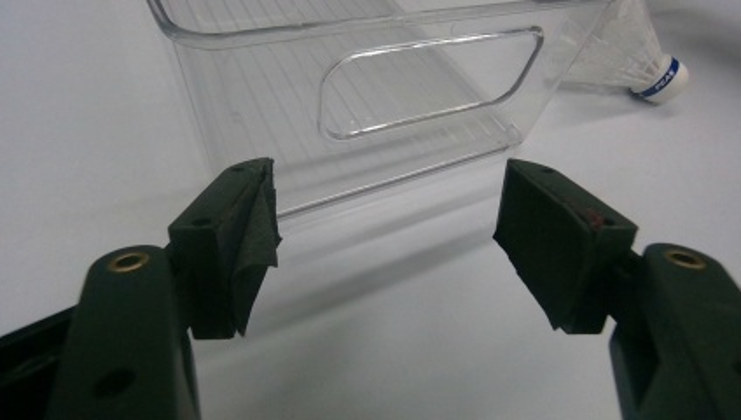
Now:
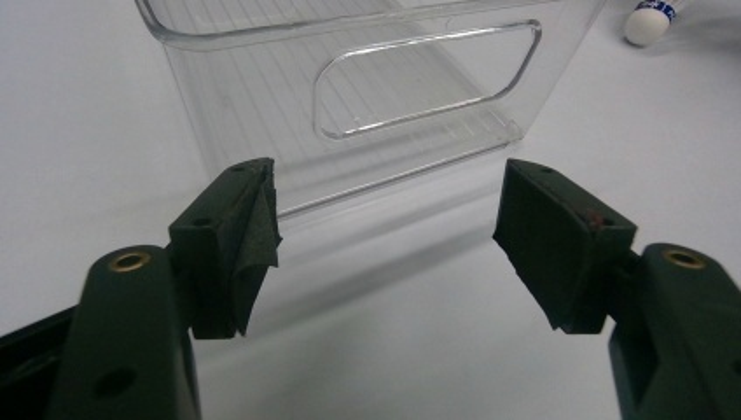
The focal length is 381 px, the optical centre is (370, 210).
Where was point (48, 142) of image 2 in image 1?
[49, 138]
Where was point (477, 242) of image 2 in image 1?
[477, 243]
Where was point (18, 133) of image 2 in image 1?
[19, 129]
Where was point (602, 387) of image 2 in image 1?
[598, 390]
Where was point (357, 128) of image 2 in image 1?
[360, 130]
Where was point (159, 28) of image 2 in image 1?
[170, 26]
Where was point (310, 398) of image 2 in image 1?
[309, 397]
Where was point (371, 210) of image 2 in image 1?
[371, 212]
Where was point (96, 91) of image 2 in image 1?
[99, 89]
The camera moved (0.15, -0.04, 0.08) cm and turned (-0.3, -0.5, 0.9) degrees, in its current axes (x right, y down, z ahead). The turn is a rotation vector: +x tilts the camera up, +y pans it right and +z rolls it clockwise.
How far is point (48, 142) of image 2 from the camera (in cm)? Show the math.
In image 1: (49, 138)
Lens distortion: small
With the camera's turn undone = (49, 138) rotated by (0.3, 0.5, -0.9) degrees = (53, 141)
Parallax in x = 53 - 48 = 5 px, too small to triangulate
Estimated depth ~ 16.0 cm
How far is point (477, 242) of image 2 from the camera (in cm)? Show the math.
In image 1: (477, 243)
Lens distortion: small
With the camera's turn undone = (477, 243) rotated by (0.3, 0.5, -0.9) degrees = (481, 239)
Parallax in x = 481 - 477 = 4 px, too small to triangulate
Estimated depth ~ 16.0 cm
